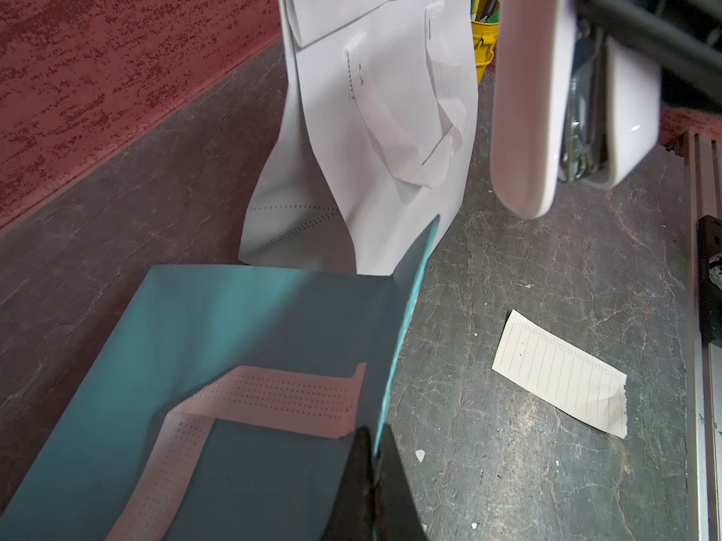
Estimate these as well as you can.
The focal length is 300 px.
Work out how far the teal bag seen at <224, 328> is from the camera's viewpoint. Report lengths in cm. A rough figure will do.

17 cm

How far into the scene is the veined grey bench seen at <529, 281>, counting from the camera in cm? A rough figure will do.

36 cm

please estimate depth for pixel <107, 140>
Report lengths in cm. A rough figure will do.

41 cm

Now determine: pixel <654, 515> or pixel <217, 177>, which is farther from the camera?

pixel <217, 177>

